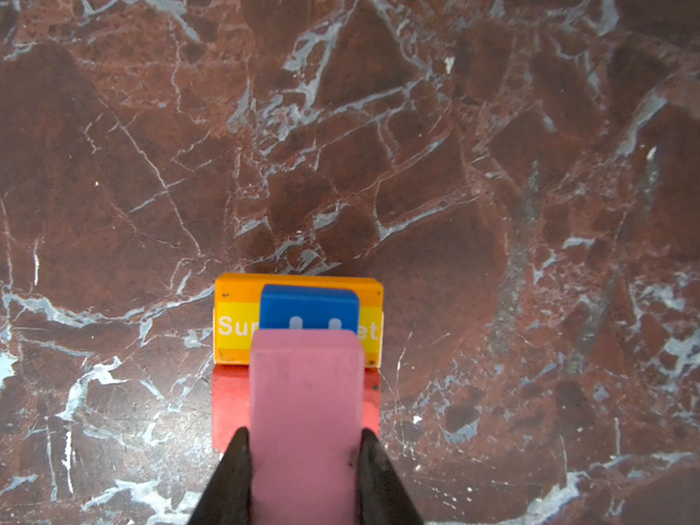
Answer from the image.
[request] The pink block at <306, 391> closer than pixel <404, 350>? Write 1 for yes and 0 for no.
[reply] 1
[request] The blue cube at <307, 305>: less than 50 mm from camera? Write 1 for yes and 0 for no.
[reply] 0
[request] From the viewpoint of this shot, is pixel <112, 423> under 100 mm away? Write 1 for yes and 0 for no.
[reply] 0
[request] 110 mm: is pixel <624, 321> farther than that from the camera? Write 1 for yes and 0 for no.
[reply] 1
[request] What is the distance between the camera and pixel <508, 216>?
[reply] That's 167 mm.
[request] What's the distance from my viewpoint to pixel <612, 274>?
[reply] Estimated at 180 mm.
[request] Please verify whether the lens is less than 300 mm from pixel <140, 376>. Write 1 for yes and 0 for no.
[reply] 1
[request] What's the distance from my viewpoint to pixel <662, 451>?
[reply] About 198 mm.
